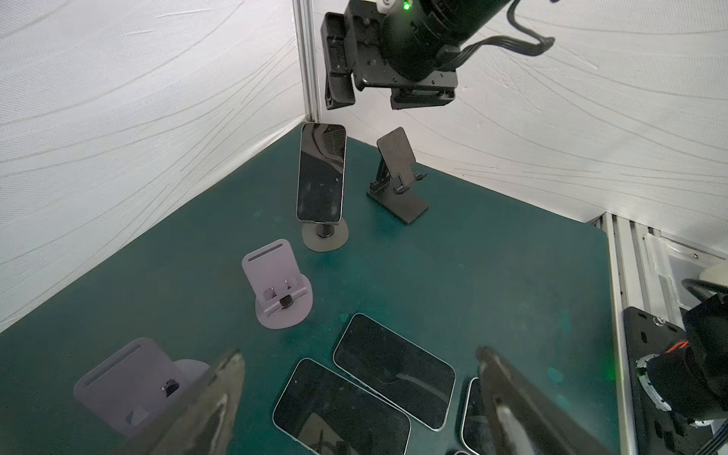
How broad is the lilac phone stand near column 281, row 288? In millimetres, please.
64 mm

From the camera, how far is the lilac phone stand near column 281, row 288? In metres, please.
0.330 m

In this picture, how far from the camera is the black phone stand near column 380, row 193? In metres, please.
0.522 m

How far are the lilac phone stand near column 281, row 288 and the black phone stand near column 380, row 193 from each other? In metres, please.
0.273 m

